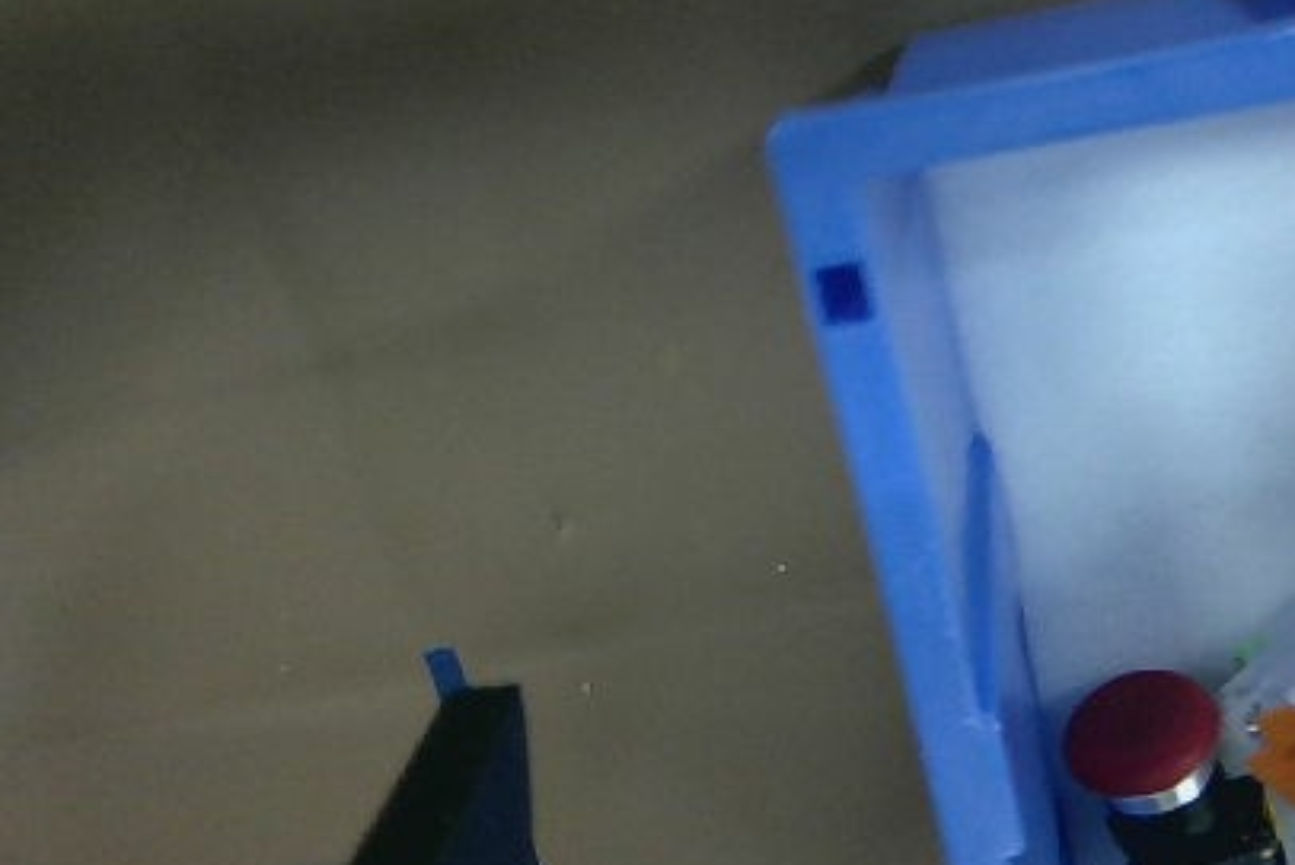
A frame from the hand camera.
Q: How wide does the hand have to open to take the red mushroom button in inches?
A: About 1.5 in.
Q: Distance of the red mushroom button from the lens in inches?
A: About 13.7 in.
